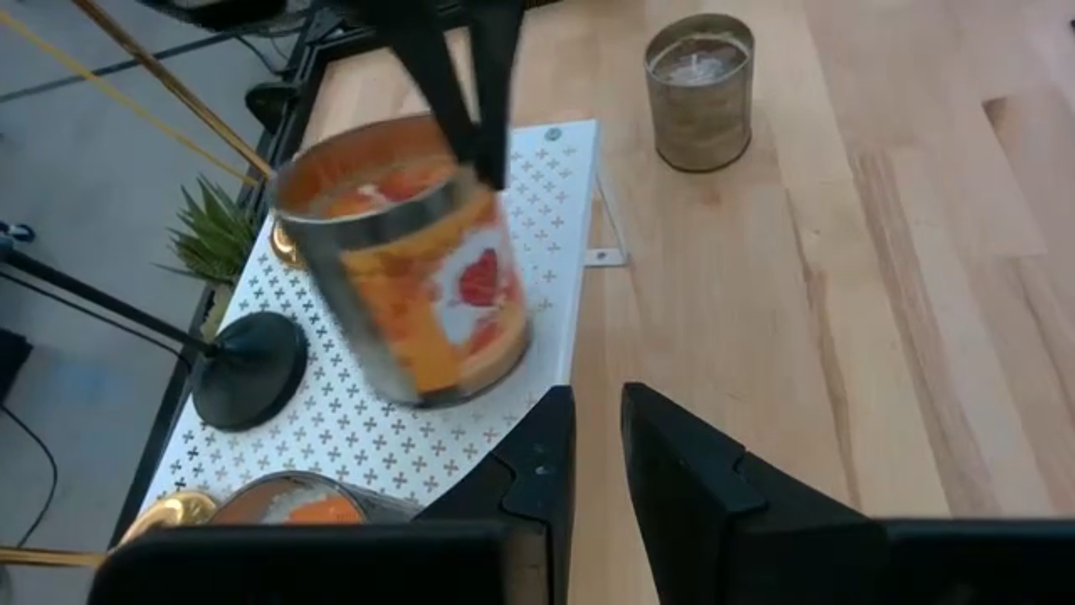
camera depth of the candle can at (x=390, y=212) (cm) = 16.9
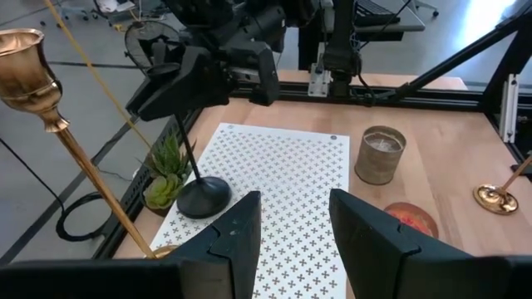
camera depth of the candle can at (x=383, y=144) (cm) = 49.4
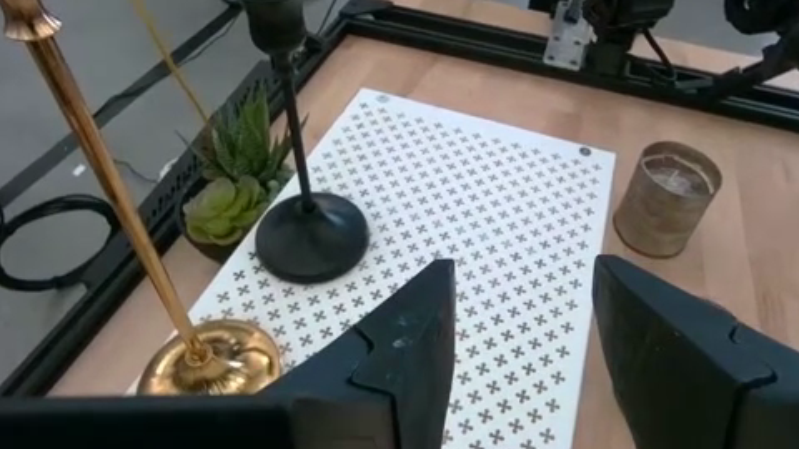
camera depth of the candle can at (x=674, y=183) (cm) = 50.0
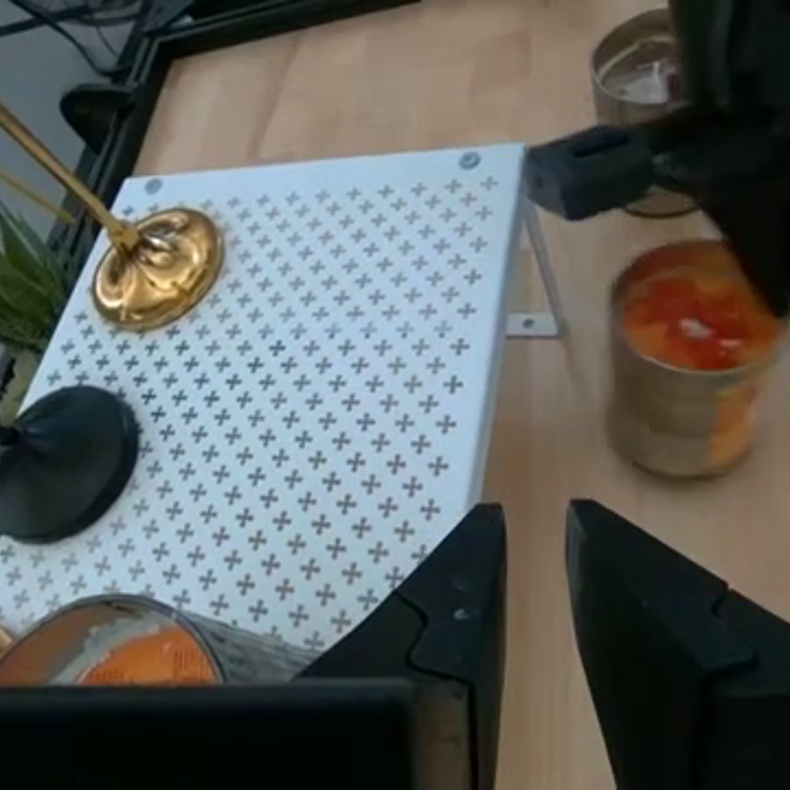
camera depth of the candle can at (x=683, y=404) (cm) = 31.2
